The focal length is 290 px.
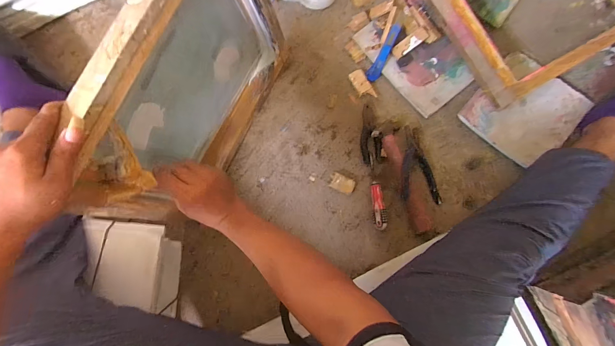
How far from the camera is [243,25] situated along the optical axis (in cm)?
57.2

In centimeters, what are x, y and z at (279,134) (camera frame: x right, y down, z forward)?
(-6.6, -9.1, 69.9)

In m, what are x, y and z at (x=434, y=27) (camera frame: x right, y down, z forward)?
(0.303, -0.346, 0.700)

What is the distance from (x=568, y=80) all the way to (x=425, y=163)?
0.400 meters

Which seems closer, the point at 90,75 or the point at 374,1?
the point at 90,75

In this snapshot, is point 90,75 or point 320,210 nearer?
point 90,75

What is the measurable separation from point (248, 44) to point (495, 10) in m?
0.597

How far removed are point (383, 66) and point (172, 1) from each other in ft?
1.585

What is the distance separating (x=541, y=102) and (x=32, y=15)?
1.192m

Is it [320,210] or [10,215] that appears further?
[320,210]

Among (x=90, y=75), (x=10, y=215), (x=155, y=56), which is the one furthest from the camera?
(x=155, y=56)

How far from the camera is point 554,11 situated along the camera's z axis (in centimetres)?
73.3

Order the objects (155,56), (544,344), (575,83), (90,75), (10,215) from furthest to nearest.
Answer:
(575,83)
(544,344)
(155,56)
(90,75)
(10,215)

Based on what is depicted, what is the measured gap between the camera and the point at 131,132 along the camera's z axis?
1.474 feet

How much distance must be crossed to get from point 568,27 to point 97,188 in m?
1.042

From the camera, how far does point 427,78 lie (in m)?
0.704

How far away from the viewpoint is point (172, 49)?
0.460 meters

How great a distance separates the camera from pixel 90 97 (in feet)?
1.119

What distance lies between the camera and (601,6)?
0.725 meters

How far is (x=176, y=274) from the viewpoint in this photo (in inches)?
25.43

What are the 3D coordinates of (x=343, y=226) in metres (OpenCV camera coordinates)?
(0.083, 0.121, 0.673)

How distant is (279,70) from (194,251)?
1.532 feet

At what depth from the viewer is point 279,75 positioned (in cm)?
70.7
